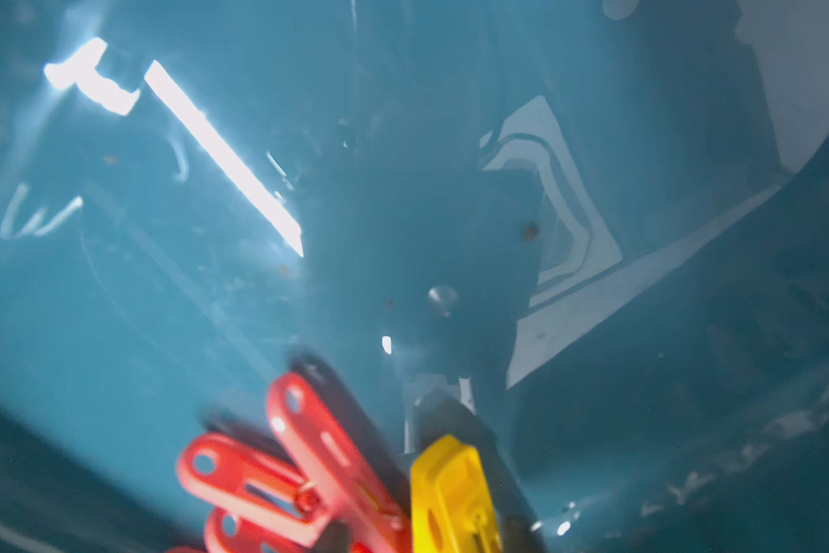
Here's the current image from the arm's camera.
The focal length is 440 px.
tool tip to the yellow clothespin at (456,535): 1.7 cm
